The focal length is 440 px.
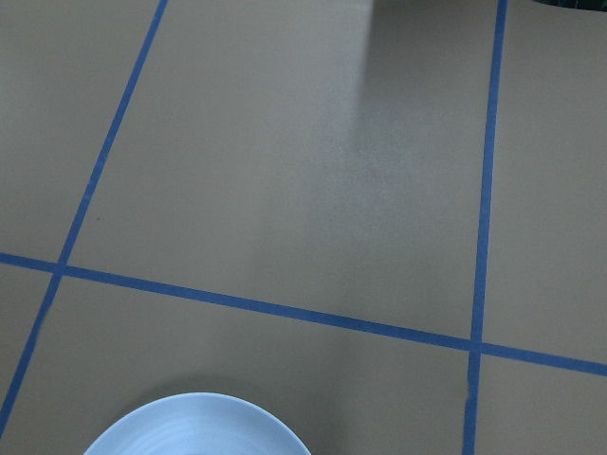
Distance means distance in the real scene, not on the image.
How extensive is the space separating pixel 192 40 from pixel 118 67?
9.1 centimetres

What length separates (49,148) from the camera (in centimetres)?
47.8

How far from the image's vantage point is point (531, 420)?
1.215 feet

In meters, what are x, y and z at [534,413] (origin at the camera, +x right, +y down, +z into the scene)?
(0.195, 0.160, 0.372)

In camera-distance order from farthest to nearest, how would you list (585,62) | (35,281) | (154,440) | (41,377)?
(585,62), (35,281), (41,377), (154,440)

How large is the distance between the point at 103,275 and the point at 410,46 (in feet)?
1.344

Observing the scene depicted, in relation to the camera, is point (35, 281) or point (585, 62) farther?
point (585, 62)

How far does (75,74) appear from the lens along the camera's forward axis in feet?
1.666

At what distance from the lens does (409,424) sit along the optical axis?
0.374 metres

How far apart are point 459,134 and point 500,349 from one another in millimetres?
218

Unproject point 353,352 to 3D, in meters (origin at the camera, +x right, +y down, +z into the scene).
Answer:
(0.044, 0.114, 0.395)

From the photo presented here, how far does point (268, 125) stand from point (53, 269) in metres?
0.262

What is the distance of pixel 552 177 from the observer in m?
0.439

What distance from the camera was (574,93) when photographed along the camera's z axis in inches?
18.41

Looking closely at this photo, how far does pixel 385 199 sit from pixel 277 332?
0.168 metres

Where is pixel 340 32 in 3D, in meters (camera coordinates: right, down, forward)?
(0.042, -0.224, 0.508)

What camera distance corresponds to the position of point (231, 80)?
19.49 inches

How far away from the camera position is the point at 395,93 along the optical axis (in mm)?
478

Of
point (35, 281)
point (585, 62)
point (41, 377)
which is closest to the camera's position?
point (41, 377)

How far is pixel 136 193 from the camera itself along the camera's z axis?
0.456m

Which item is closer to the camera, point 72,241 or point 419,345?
point 419,345

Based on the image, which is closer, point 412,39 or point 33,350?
point 33,350

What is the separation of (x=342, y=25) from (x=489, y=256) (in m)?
0.309
